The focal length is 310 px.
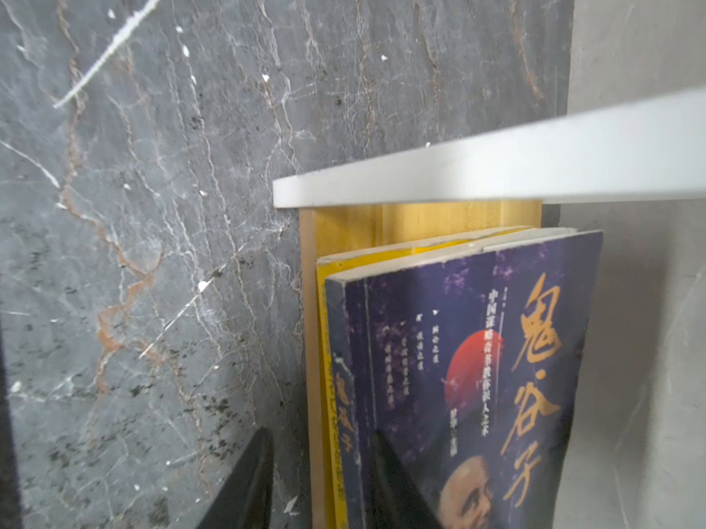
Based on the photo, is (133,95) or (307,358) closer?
(133,95)

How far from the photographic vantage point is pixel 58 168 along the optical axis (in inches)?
3.79

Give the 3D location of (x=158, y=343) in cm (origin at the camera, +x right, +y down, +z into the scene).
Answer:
(-8.0, 3.1, 12.0)

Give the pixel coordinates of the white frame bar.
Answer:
(568, 158)

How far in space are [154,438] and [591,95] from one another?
436mm

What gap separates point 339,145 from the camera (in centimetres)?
16.7

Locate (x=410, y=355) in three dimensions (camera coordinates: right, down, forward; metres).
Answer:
(0.018, 0.027, 0.102)

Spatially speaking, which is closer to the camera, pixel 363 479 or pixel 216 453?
pixel 363 479

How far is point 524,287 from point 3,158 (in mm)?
190

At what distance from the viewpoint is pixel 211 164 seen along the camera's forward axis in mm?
127

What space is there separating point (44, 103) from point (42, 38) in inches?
0.75

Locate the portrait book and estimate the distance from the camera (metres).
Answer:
(496,373), 0.134 metres

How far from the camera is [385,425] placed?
10.0cm

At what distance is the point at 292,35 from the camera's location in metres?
0.14

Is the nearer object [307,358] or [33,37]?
[33,37]

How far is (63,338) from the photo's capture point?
101 millimetres

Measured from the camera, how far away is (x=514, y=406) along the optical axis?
5.87 inches

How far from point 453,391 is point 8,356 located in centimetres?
15.5

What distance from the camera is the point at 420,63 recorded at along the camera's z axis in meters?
0.20
